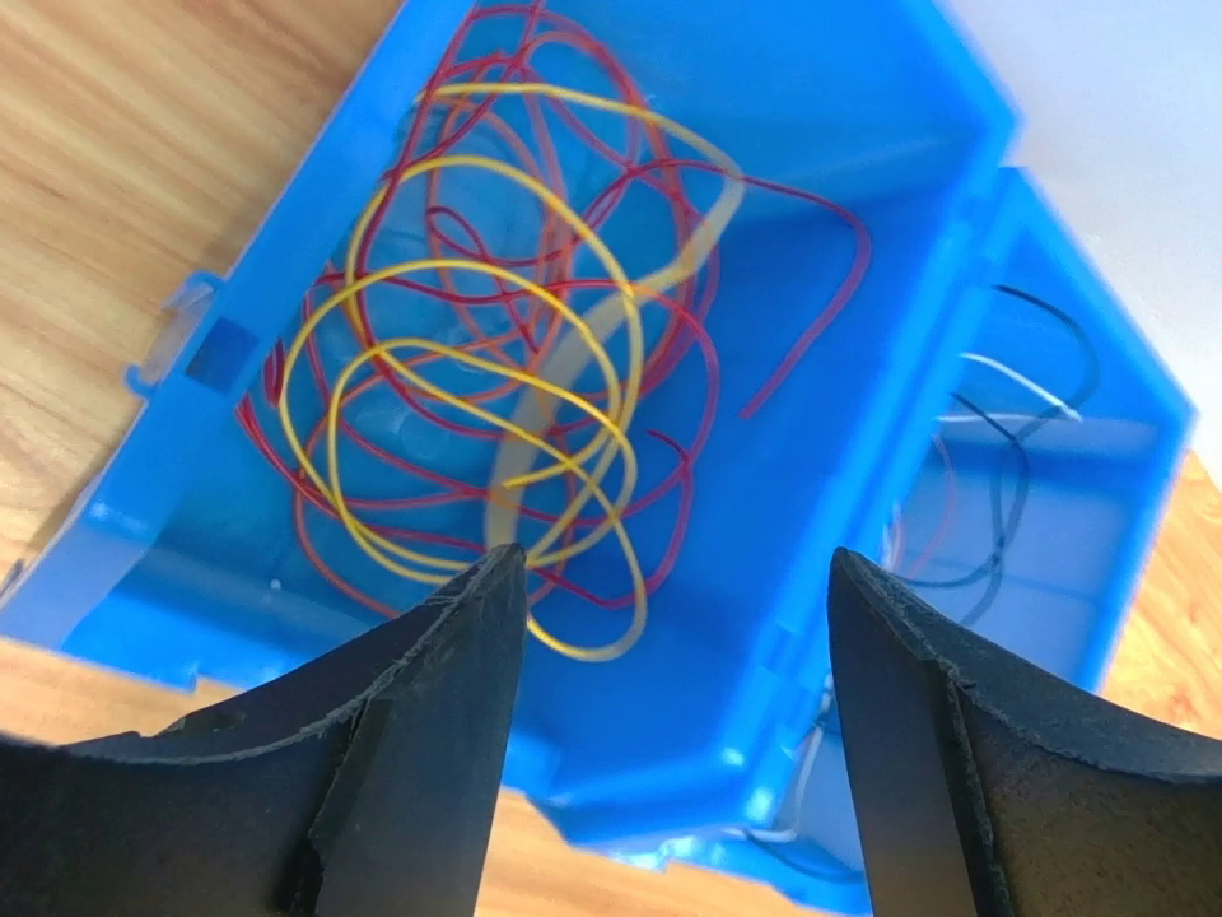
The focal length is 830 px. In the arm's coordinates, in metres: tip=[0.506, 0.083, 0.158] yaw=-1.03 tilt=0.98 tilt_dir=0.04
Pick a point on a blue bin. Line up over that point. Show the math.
Blue bin: at (836, 91)
Where the gripper would land: (426, 504)
Error right in the picture ≈ 0.100 m
Error up in the picture ≈ 0.127 m
Picture right, in the arm's axes = (cos(yaw), sin(yaw)) = (cos(-1.03), sin(-1.03)) = (0.515, -0.857)
Picture up, in the arm's axes = (-sin(yaw), cos(yaw)) = (0.857, 0.515)
Move = error right · picture right + error up · picture up = 0.100 · (0.515, -0.857) + 0.127 · (0.857, 0.515) = (0.160, -0.020) m
Target = tip + move = (0.506, 0.083) + (0.160, -0.020) = (0.666, 0.063) m
Distance to move = √(0.160² + (-0.020)²) = 0.161 m
Lined up already (within 0.02 m)? 0.161 ≥ 0.02, so no
